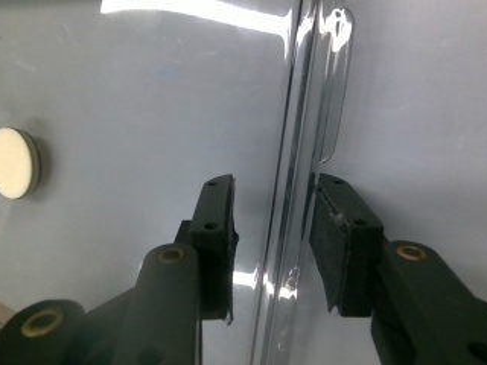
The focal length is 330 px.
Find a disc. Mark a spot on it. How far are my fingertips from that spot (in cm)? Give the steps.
Where the fingertips would meet: pixel (270, 207), depth ≈ 11.2 cm
Disc: pixel (12, 163), depth ≈ 16.6 cm
Ahead = object depth - fingertip depth = 16.6 - 11.2 = 5.4 cm
Right of the fingertips ≈ -12.6 cm
Down from the fingertips ≈ -1.8 cm
Distance = √(ahead² + right² + down²) = √(5.4² + (-12.6)² + (-1.8)²) = 13.8 cm
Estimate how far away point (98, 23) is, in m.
0.146
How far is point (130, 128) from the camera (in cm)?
14.2
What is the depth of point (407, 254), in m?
0.069
